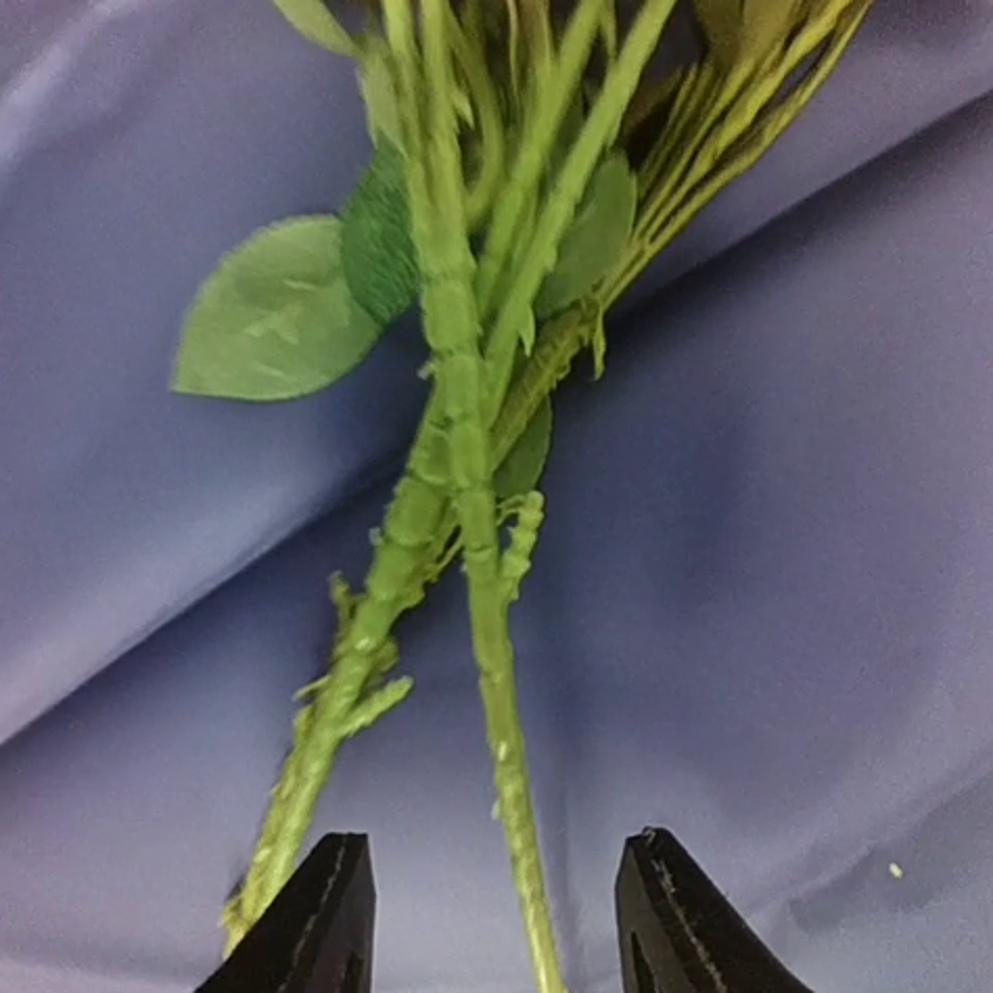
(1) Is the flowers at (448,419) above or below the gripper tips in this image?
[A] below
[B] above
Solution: [B]
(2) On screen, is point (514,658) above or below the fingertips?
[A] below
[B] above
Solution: [B]
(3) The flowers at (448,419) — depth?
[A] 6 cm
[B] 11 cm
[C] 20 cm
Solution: [B]
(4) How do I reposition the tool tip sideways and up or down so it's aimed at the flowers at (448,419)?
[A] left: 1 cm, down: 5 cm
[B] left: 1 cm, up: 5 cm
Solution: [B]
